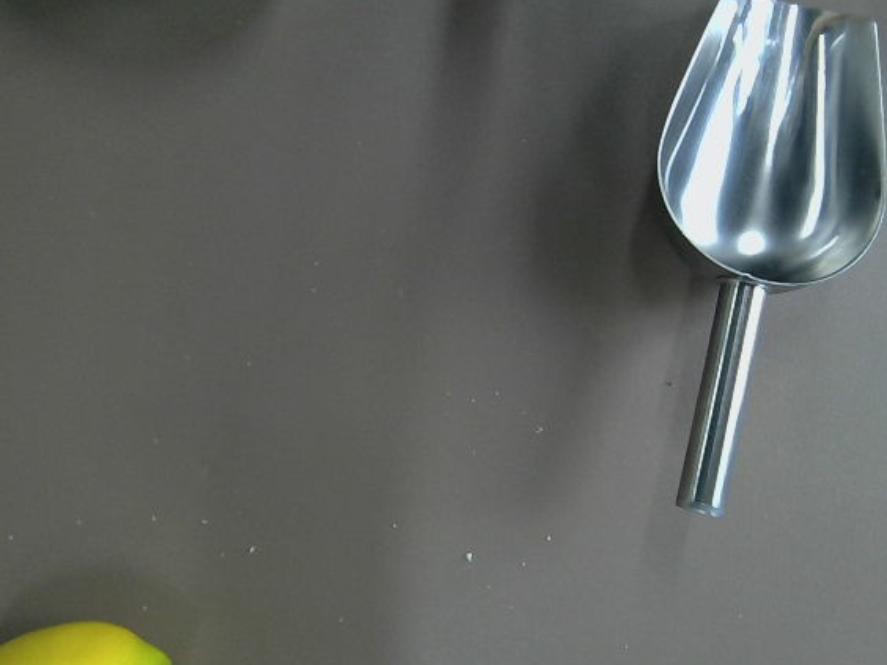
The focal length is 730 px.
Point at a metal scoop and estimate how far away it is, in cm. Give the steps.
Pixel: (771, 154)
Endpoints: (687, 250), (872, 239)
Apparent span = √((872 - 687)² + (250 - 239)²) = 185 px
Real span ≈ 7.8 cm
Distance from the camera = focal length · real span / apparent span = 730 · 7.8 / 185 = 30.8 cm
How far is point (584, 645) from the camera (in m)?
0.332
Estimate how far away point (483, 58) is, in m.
0.335
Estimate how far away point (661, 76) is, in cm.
33.9
